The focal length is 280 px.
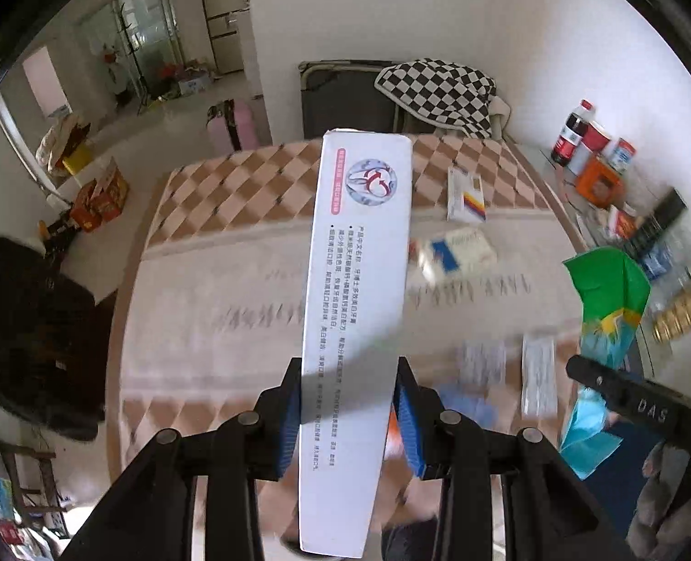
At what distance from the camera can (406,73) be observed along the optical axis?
0.835m

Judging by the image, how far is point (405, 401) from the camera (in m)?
0.093

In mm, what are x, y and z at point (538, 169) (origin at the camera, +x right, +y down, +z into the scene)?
(505, -297, 569)

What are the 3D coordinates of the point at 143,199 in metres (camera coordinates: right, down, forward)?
(-1.370, -0.565, 1.488)

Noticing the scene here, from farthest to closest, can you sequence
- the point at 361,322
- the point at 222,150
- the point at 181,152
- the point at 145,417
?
1. the point at 181,152
2. the point at 222,150
3. the point at 145,417
4. the point at 361,322

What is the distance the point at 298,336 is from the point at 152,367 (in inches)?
9.27

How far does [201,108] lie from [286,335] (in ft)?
8.972

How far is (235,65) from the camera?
238.3 centimetres

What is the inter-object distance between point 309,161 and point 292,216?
0.152 m

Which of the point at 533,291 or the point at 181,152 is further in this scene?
the point at 181,152

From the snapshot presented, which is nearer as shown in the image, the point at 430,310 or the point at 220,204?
the point at 430,310

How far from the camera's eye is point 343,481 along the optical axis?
103mm

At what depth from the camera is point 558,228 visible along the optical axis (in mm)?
469

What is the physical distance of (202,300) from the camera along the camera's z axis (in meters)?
0.389

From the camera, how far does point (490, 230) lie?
1.483 ft

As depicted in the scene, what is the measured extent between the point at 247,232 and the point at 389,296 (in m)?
0.393

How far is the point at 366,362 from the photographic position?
0.359 feet

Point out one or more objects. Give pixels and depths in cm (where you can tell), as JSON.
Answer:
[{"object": "long white toothpaste box", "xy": [357, 311], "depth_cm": 11.2}, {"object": "round table", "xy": [236, 301], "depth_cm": 38.9}, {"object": "dark chair", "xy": [35, 338]}, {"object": "orange box", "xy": [599, 183]}, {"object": "cola bottle", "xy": [572, 133]}]
